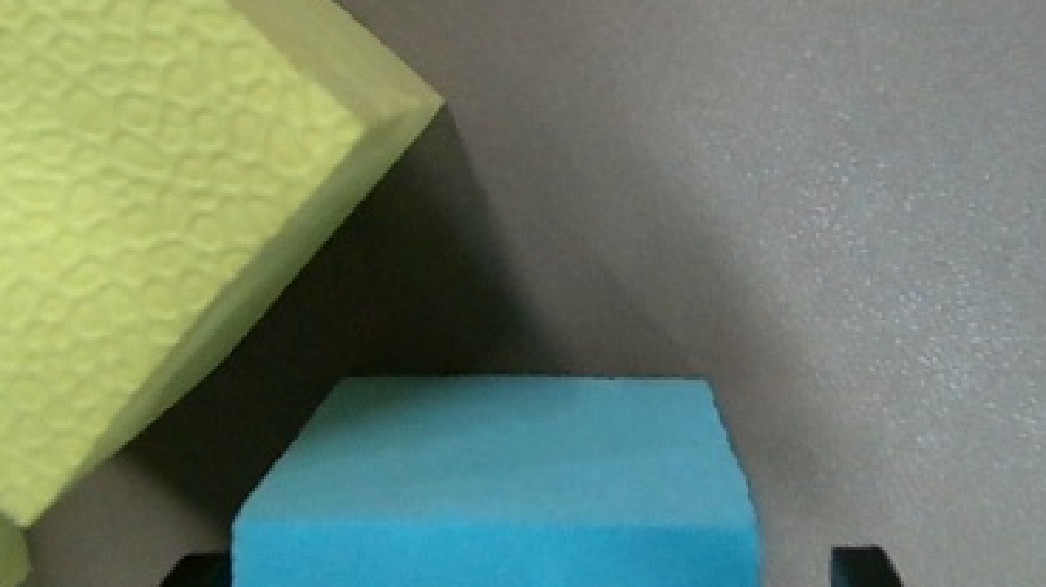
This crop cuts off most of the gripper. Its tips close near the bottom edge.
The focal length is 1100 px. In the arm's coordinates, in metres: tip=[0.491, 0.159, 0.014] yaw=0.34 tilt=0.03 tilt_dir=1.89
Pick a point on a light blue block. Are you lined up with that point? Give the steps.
Light blue block: at (494, 577)
Spot straight below the gripper: (537, 577)
Error right in the picture ≈ -0.002 m
Error up in the picture ≈ 0.019 m
Picture right, in the arm's axes = (cos(yaw), sin(yaw)) = (cos(0.34), sin(0.34)) = (0.943, 0.333)
Picture up, in the arm's axes = (-sin(yaw), cos(yaw)) = (-0.333, 0.943)
Move = error right × picture right + error up × picture up = -0.002 × (0.943, 0.333) + 0.019 × (-0.333, 0.943) = (-0.008, 0.017) m
Goal = tip + move = (0.491, 0.159) + (-0.008, 0.017) = (0.483, 0.176) m
Length of the move = √((-0.008)² + 0.017²) = 0.019 m
Lined up (within 0.02 m)? 0.019 < 0.02, so yes
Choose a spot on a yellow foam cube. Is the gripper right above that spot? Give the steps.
Yellow foam cube: at (32, 123)
Spot straight below the gripper: (537, 577)
Error right in the picture ≈ -0.050 m
Error up in the picture ≈ 0.070 m
Picture right, in the arm's axes = (cos(yaw), sin(yaw)) = (cos(0.34), sin(0.34)) = (0.943, 0.333)
Picture up, in the arm's axes = (-sin(yaw), cos(yaw)) = (-0.333, 0.943)
Move = error right × picture right + error up × picture up = -0.050 × (0.943, 0.333) + 0.070 × (-0.333, 0.943) = (-0.070, 0.049) m
Goal = tip + move = (0.491, 0.159) + (-0.070, 0.049) = (0.421, 0.208) m
Length of the move = √((-0.070)² + 0.049²) = 0.085 m
Lined up (within 0.02 m)? 0.085 ≥ 0.02, so no
